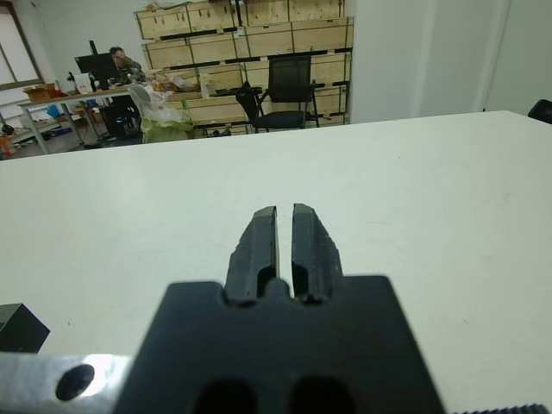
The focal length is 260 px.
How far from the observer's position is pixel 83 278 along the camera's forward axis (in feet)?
0.70

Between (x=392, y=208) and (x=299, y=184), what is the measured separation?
12.0cm

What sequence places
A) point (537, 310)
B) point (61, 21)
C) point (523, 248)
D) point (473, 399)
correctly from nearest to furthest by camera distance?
point (473, 399)
point (537, 310)
point (523, 248)
point (61, 21)

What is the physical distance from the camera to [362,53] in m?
2.17

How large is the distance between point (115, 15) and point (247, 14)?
2243mm

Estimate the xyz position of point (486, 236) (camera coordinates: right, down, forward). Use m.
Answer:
(0.171, 0.013, 0.215)

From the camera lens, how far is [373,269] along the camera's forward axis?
0.20 m

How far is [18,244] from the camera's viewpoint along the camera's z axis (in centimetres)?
26.9

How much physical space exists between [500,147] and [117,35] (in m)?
4.62

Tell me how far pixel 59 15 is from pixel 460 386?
532.0cm

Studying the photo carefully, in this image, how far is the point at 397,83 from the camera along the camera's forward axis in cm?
225.0

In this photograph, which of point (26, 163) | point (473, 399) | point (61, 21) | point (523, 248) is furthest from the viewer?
point (61, 21)

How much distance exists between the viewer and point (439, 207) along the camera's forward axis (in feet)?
0.85

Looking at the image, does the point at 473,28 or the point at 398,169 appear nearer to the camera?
the point at 398,169

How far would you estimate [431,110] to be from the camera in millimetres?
2324

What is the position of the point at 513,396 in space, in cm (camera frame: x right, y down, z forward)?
(11.0, 8.4, 11.8)

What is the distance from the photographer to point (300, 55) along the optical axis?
7.609ft

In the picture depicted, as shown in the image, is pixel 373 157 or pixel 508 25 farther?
pixel 508 25

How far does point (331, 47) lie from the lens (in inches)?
89.62

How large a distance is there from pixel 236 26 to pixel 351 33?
1041mm

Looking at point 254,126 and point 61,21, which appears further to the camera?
point 61,21

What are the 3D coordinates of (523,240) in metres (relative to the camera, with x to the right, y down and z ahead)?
(0.195, 0.015, 0.207)

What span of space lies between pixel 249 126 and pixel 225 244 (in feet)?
8.31
